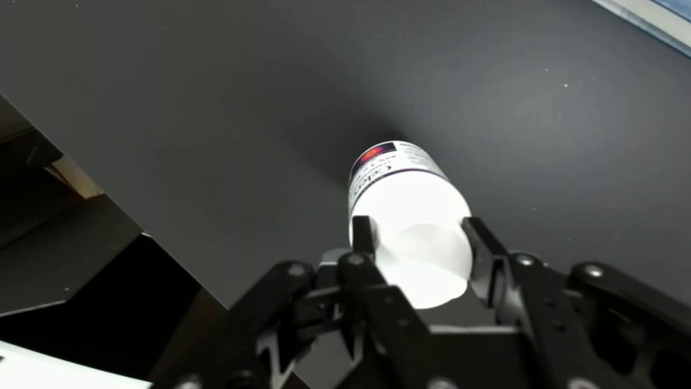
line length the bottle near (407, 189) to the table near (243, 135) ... 149 mm
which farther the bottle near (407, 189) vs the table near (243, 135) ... the table
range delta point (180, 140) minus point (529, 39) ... 43 mm
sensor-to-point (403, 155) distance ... 204 mm
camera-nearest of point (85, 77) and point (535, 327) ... point (535, 327)
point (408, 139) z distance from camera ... 267 mm
